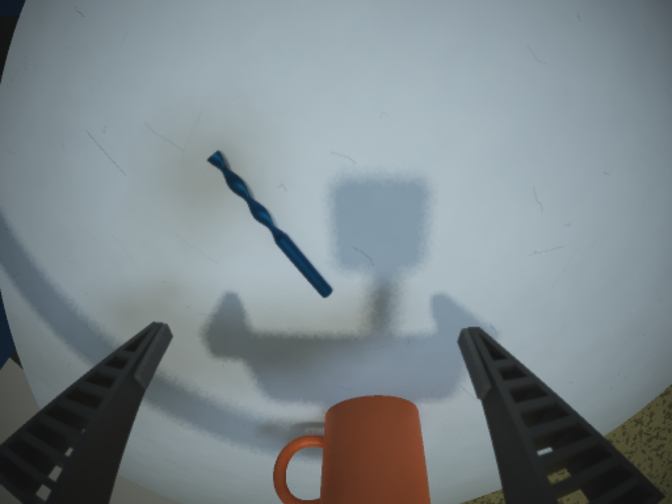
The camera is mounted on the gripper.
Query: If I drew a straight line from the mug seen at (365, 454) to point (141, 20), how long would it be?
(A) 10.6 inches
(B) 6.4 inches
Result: A
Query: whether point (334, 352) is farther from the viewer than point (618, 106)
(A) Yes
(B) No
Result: A
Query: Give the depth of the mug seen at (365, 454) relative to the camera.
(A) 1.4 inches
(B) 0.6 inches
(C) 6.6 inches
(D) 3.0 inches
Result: C
